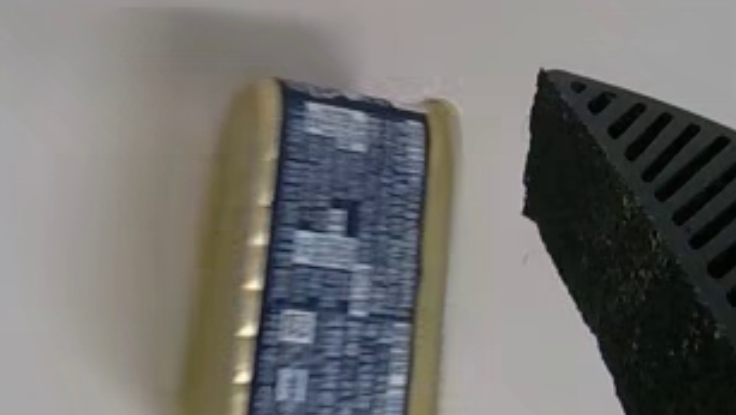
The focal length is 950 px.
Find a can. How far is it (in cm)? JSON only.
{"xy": [310, 389], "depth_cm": 21.4}
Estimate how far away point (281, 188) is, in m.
0.22
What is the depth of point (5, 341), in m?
0.24
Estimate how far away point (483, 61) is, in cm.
30.3
